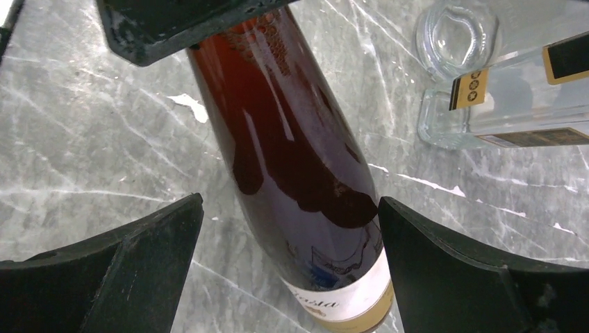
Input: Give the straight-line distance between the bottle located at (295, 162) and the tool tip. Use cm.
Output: 4.6 centimetres
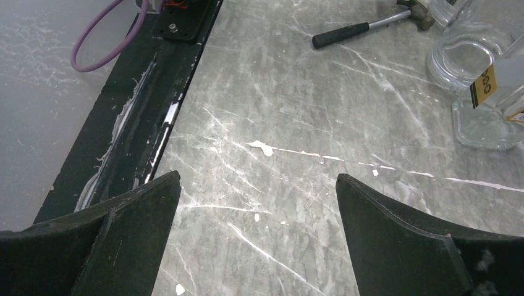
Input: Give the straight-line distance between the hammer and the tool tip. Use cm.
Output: 37.6 centimetres
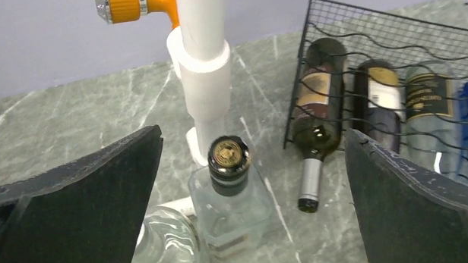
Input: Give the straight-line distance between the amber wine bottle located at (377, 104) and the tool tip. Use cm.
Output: 39.1 centimetres
